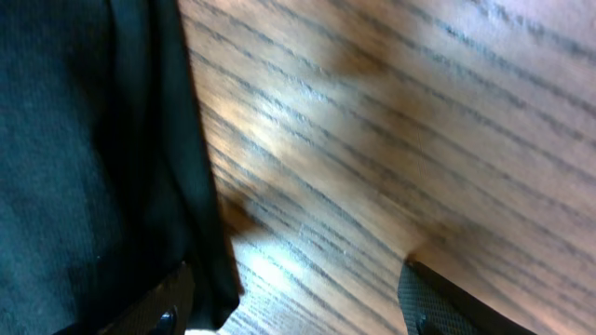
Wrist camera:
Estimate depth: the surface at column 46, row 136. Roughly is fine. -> It's about 8 centimetres away.
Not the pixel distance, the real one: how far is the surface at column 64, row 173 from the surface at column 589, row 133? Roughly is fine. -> My estimate is 13 centimetres.
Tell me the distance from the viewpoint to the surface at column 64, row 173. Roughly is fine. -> Close to 8 centimetres.
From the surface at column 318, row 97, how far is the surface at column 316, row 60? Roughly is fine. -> Approximately 1 centimetre.
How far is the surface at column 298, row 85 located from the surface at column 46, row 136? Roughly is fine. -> About 7 centimetres apart.
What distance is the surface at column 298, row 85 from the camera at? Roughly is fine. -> Estimated at 8 centimetres.
